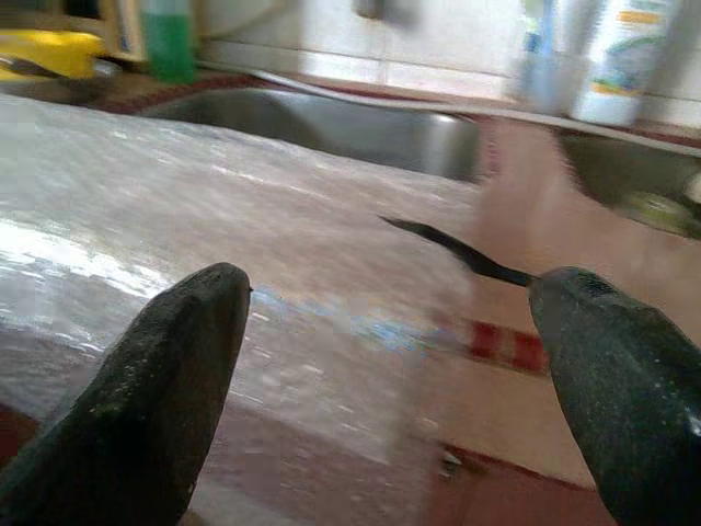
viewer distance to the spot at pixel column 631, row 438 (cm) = 7
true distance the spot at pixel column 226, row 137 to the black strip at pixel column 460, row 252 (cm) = 21
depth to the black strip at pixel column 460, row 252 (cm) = 24
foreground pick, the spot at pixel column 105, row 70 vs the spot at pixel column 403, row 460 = spot at pixel column 403, row 460
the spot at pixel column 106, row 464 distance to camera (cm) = 5
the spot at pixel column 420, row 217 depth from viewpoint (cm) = 26
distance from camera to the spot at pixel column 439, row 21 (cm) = 64
